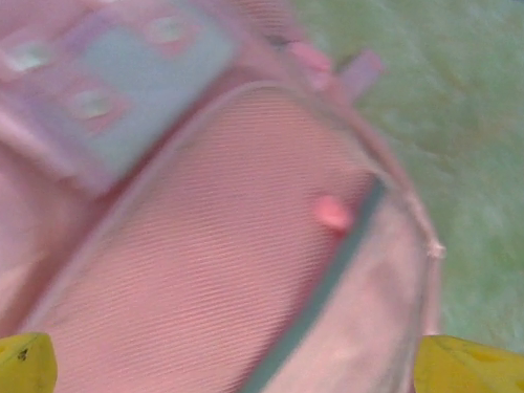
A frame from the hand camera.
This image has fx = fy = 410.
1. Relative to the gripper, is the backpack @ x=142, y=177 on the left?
Yes
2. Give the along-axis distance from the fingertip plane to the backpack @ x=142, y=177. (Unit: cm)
Around 10.2 cm forward.
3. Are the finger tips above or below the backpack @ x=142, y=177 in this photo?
In the photo, the finger tips are below the backpack @ x=142, y=177.
